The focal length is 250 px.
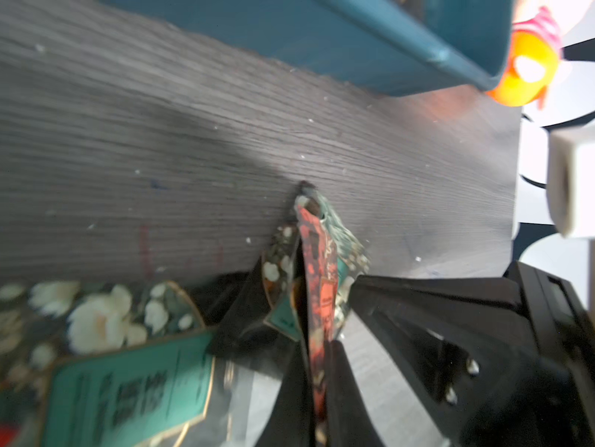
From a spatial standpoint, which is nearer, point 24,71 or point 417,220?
point 24,71

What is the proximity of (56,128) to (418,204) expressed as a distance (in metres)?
0.225

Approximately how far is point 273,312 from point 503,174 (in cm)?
46.2

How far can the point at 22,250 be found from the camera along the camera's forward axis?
0.074 m

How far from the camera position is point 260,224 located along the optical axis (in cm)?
11.9

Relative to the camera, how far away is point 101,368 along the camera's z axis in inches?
3.14

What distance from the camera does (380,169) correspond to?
0.175m

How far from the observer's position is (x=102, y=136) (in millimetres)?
82

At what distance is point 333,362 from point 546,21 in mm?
369

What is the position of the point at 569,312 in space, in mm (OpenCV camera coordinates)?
(117, 36, 101)

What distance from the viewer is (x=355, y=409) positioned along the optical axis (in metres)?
0.064

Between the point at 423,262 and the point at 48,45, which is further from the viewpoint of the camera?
the point at 423,262

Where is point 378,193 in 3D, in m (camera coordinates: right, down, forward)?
(0.059, -0.021, 0.176)

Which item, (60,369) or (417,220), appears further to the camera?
(417,220)

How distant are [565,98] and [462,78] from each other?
0.595 meters

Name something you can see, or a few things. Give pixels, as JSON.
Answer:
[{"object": "orange-red tea bag", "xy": [317, 263]}]

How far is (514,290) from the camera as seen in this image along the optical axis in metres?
0.105

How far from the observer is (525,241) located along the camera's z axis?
50.0 centimetres
